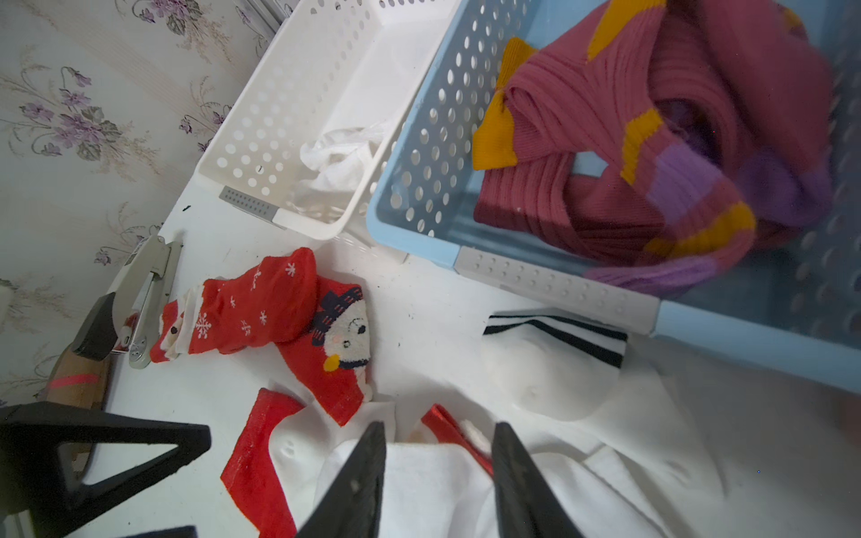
Prompt: How far off is the red snowflake sock located at [327, 357] from the hand's fingertips?
A) 14.0 cm B) 3.8 cm C) 7.3 cm
Response: A)

Prompt: In the direction the fingers point, how far is the blue basket located at [776, 316] ahead of the jaws?
A) 6.3 cm B) 13.5 cm
Response: A)

Prompt: left or right of the jaws: the blue basket located at [776, 316]
A) right B) left
Response: A)

Prompt: Figure out the distance from the fingertips to the white basket located at [339, 73].
A) 178.5 cm B) 83.9 cm C) 39.5 cm
Response: C)

